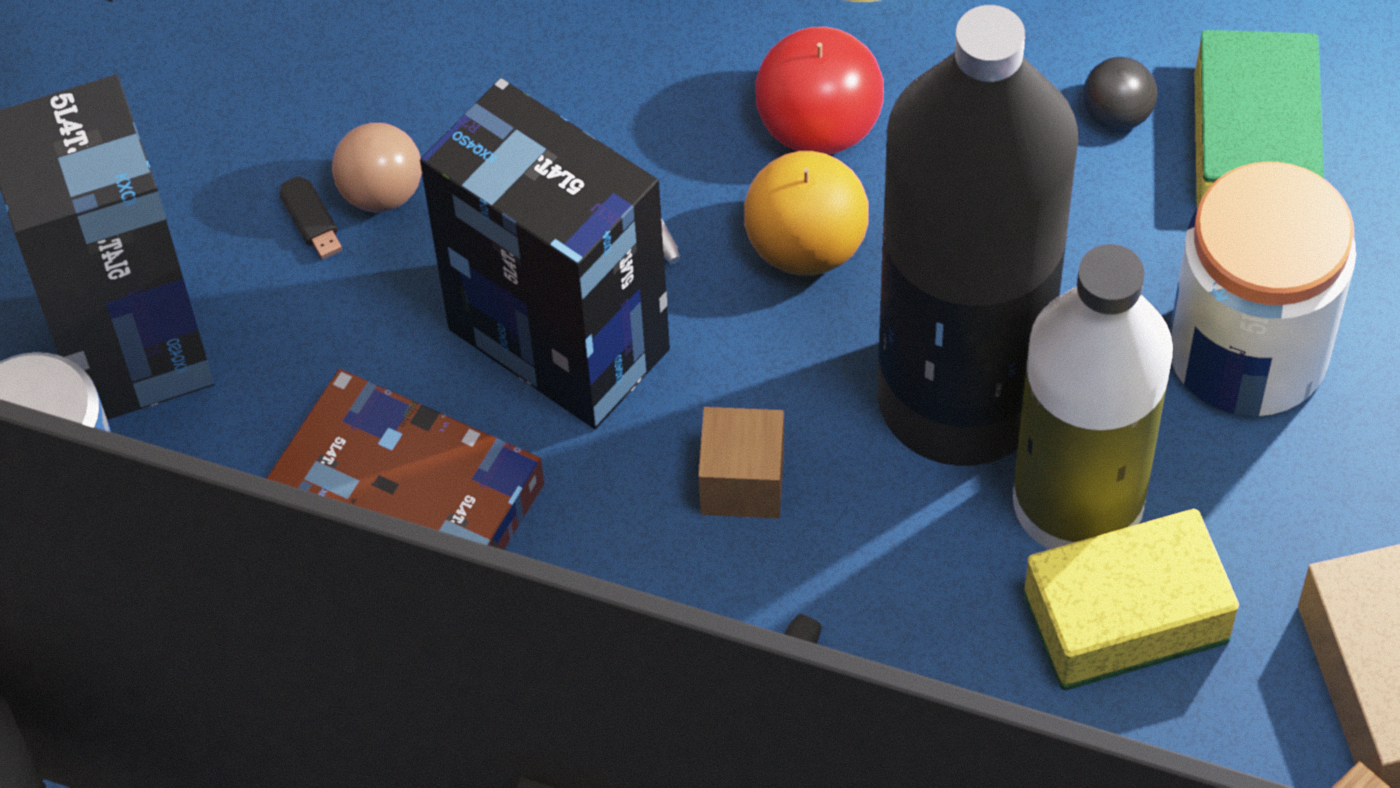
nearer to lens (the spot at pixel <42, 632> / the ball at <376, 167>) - The spot at pixel <42, 632>.
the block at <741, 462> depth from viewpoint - 1.70 metres.
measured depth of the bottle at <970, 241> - 1.56 metres.
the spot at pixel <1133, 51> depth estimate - 1.87 metres.
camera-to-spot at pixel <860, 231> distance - 1.77 metres.
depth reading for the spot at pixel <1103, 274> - 1.54 metres.
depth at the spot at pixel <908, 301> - 1.63 metres.
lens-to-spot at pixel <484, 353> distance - 1.78 metres.
